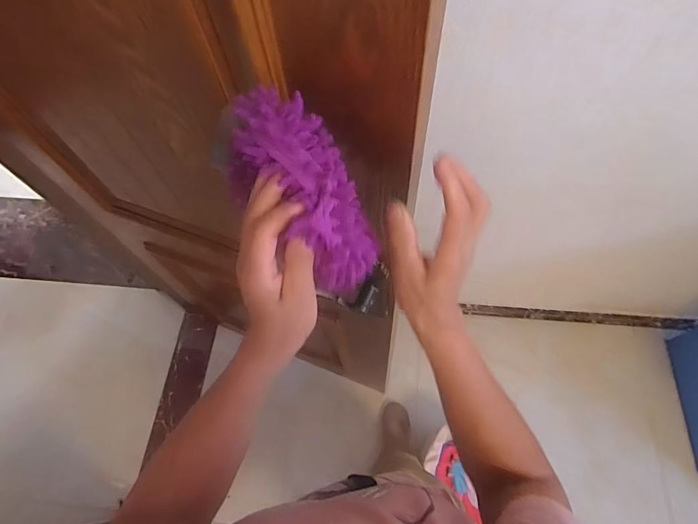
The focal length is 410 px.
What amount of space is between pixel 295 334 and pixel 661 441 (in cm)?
162.2

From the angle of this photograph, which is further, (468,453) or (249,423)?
(468,453)

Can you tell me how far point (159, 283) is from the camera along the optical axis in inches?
61.77

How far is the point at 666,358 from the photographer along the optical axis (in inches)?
57.61

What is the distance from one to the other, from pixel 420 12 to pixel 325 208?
0.136 meters

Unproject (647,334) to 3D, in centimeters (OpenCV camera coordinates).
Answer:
(107.6, 26.0, 148.4)

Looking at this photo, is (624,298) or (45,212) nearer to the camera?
(624,298)

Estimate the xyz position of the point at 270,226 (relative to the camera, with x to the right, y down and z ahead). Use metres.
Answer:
(-0.057, -0.026, 0.297)

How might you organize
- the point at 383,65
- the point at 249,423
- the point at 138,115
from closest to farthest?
1. the point at 383,65
2. the point at 249,423
3. the point at 138,115

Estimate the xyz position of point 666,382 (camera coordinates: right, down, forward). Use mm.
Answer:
(1117, 423, 1449)

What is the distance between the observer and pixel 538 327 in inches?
60.70

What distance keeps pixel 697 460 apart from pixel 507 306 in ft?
2.551

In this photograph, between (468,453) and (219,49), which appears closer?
(219,49)

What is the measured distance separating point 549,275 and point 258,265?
1.265 metres

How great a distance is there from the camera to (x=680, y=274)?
3.990 ft

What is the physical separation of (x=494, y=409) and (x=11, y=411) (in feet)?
5.858

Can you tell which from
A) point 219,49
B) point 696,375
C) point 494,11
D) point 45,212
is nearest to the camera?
point 219,49

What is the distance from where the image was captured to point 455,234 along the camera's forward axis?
0.338 metres

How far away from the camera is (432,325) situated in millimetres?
392

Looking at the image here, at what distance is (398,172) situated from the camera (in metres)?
0.370

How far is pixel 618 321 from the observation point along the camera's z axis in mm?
1483

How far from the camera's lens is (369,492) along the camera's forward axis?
396mm

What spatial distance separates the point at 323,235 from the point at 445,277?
0.120m
